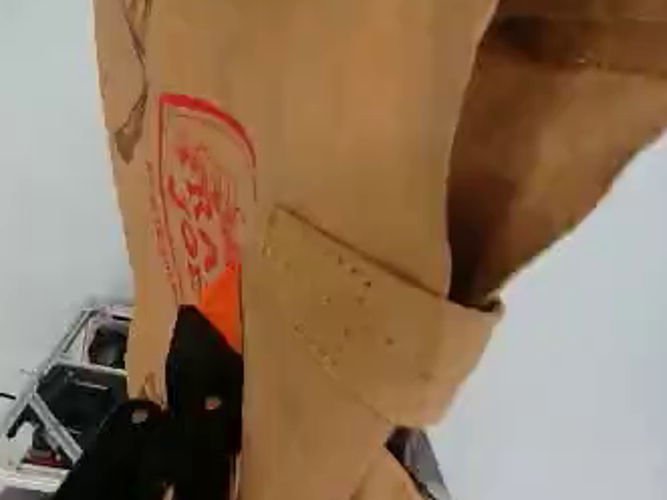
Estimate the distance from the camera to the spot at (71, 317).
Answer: 109.3 cm
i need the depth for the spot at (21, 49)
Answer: 89.7 cm
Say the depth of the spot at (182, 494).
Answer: 10.6 cm
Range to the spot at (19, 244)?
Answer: 102.5 cm
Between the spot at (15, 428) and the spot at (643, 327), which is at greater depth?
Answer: The spot at (643, 327)
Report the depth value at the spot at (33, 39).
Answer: 89.5 cm
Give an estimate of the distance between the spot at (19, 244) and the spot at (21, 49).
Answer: 44.3 cm
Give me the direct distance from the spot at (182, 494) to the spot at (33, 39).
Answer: 111.0 cm
